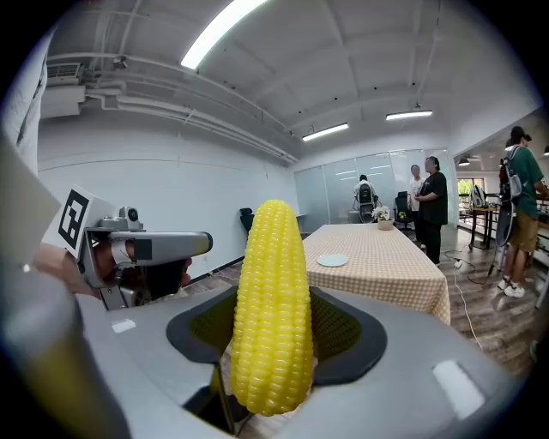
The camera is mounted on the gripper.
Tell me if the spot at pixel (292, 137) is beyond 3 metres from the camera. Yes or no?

yes

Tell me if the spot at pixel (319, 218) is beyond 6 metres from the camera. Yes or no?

no

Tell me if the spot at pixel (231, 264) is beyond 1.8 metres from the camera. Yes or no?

yes

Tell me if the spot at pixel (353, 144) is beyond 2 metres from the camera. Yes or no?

yes

